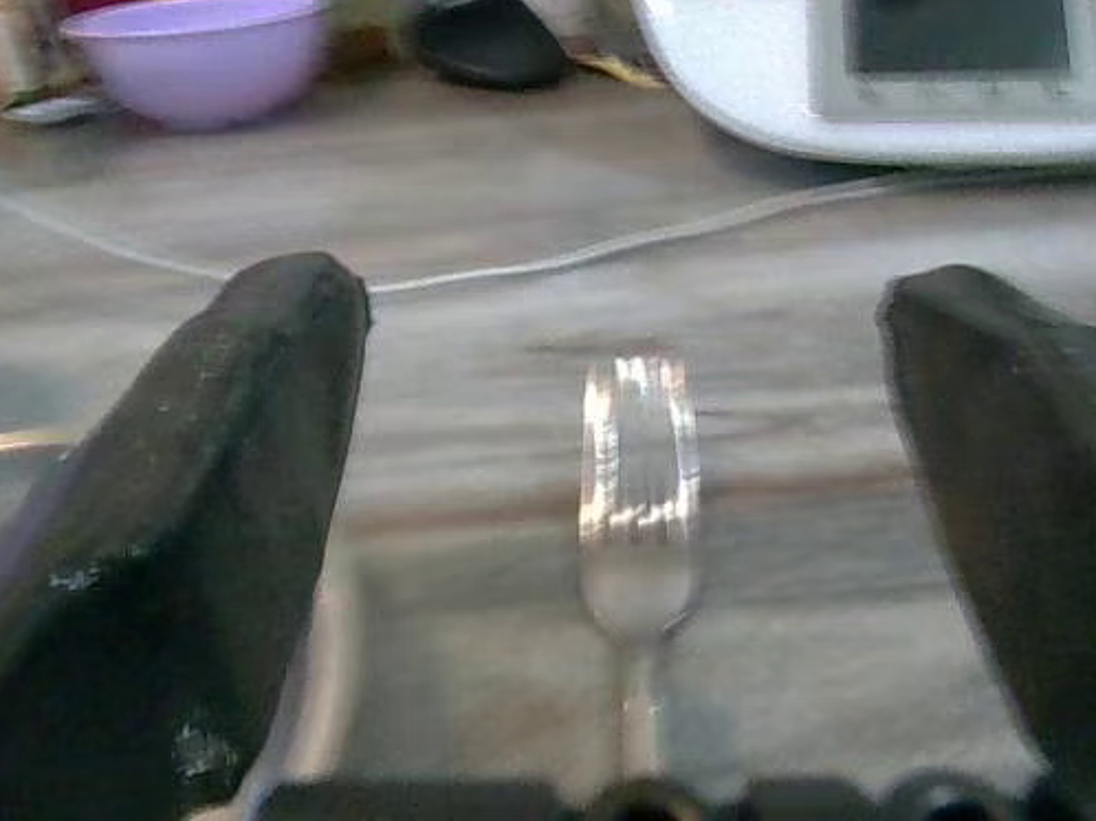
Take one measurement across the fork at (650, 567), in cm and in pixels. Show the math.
Real span ~ 2.4 cm
Endpoints: (579, 567), (694, 567)
Span in the image = 694 - 579 = 115 px
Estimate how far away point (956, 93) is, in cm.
36.3
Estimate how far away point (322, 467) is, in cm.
8.3
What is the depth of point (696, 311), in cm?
28.9
